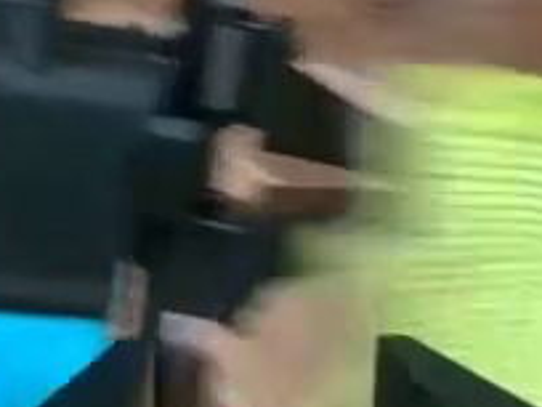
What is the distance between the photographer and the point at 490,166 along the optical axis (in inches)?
9.06

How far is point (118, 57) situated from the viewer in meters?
0.182

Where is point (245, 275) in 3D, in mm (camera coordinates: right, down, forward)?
(-7, 17, 204)

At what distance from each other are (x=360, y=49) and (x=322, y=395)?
4.30 inches

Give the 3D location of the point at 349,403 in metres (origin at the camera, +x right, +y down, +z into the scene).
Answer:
(0.023, 0.061, 0.266)

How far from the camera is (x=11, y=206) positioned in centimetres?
17.6

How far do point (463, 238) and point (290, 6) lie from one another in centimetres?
10.9

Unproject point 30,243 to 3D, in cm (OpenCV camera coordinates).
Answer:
(-5.1, 0.8, 17.8)

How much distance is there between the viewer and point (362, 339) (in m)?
0.263

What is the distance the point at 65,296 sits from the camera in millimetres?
182

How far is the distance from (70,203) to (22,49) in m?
0.033

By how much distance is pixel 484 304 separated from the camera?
0.229 metres

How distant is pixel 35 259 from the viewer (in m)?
0.179

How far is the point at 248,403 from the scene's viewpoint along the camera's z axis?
306 millimetres

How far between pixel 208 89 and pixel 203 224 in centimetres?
3.0

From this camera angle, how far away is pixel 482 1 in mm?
235

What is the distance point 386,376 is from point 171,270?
10.0 centimetres
